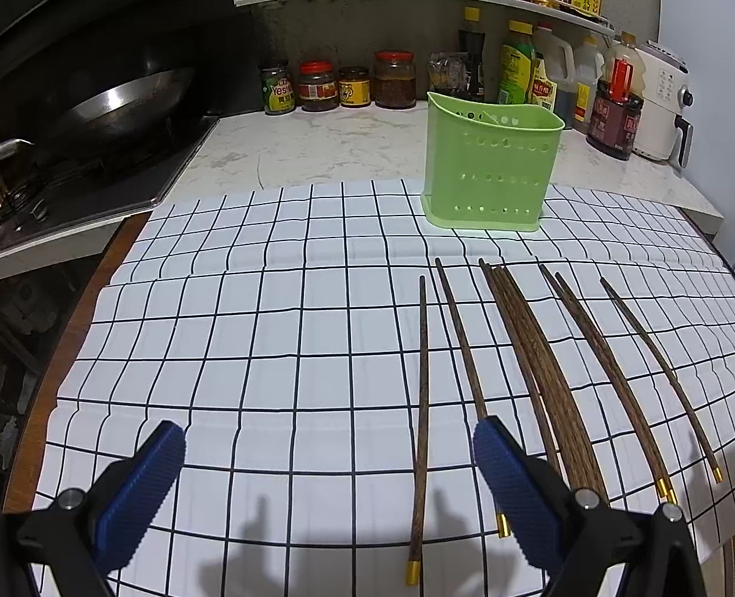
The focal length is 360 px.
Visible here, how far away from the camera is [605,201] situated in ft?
1.526

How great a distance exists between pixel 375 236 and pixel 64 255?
0.544 meters

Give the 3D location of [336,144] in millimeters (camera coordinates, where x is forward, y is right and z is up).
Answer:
(573, -48, 265)

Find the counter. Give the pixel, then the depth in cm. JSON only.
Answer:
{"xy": [329, 150], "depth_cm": 55.7}

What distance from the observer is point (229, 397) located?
0.245m

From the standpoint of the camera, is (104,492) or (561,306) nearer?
(104,492)

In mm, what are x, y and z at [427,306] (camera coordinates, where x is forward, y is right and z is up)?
(311, 53, -6)

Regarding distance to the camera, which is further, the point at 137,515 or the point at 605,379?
the point at 605,379

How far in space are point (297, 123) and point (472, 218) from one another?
459 millimetres

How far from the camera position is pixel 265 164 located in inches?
20.78

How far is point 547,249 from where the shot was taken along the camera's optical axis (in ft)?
1.208

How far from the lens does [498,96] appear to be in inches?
28.81

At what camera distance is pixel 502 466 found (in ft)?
0.289

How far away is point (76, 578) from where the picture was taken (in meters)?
0.031

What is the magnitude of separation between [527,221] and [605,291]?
0.401 ft

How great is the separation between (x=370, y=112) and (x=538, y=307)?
1.918 ft

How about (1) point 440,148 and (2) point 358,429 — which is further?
(1) point 440,148

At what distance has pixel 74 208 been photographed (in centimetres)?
47.9
